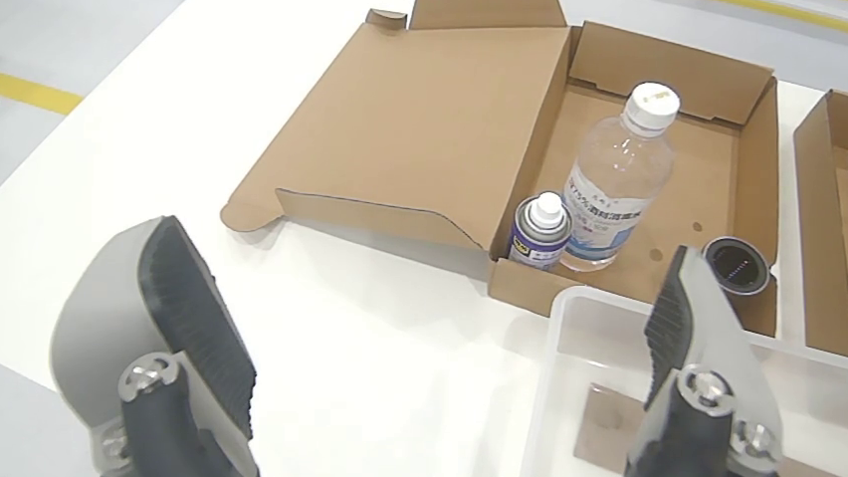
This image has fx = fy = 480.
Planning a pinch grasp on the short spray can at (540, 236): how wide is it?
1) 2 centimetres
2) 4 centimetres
2)
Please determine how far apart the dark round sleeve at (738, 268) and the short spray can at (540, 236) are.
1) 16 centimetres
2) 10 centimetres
1)
